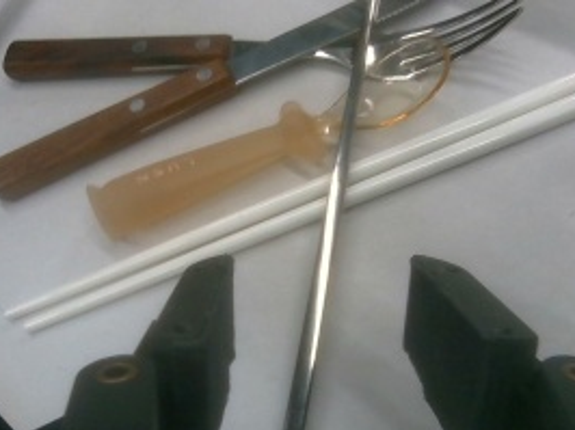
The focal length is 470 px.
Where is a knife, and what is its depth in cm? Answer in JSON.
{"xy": [29, 167], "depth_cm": 17.1}
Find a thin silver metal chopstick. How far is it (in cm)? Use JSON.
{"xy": [305, 364], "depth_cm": 13.9}
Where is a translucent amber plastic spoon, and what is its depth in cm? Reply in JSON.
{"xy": [156, 191], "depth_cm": 15.1}
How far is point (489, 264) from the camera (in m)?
0.144
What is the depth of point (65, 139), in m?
0.173
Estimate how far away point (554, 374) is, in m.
0.065
